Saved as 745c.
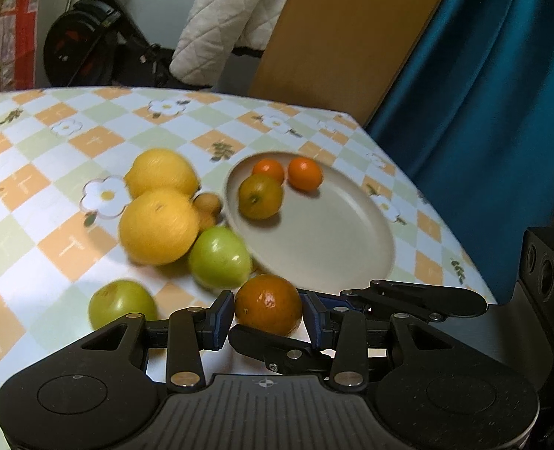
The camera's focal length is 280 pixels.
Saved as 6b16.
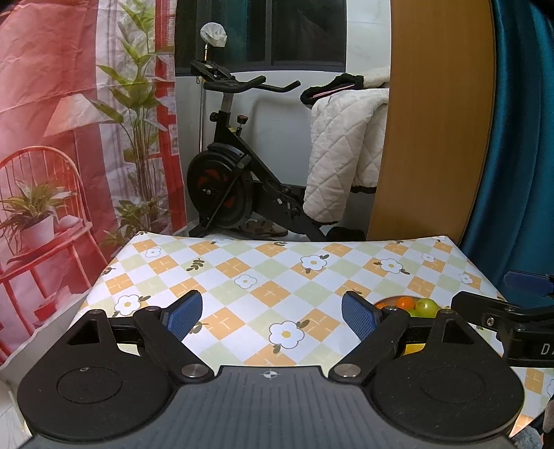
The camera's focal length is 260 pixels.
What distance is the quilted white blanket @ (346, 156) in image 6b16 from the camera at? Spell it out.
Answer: Eight hundred twenty-nine millimetres.
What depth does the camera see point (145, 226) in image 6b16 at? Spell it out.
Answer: One thousand forty millimetres.
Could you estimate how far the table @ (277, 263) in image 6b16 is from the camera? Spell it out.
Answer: Five hundred fifty-four millimetres.
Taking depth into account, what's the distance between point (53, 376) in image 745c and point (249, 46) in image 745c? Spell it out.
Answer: Eight hundred seventy-three millimetres.
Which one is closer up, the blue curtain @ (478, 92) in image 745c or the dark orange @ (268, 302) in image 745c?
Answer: The dark orange.
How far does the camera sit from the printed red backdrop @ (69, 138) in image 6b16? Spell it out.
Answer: Six hundred twenty millimetres.
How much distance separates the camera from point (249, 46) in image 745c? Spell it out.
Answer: Seven hundred three millimetres.
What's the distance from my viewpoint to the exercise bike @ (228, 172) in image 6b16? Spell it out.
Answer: One thousand two hundred ninety-eight millimetres.
